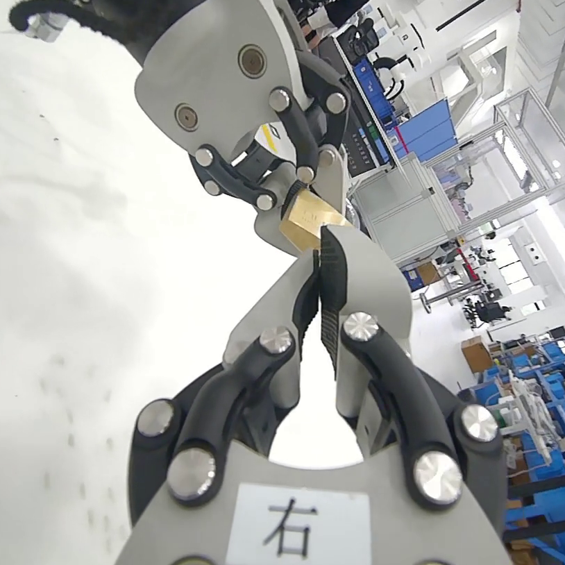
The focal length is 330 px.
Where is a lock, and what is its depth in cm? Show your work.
Location: (307, 223)
Opposite edges: (294, 246), (328, 203)
Size in the image = √((328 - 294)² + (246 - 203)²) = 55 px
Real size ≈ 2.6 cm
Depth = focal length · real size / size in the image = 330 · 2.6 / 55 = 15.6 cm
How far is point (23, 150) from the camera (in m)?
0.246
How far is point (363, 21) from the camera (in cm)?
398.9
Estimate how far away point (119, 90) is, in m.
0.365
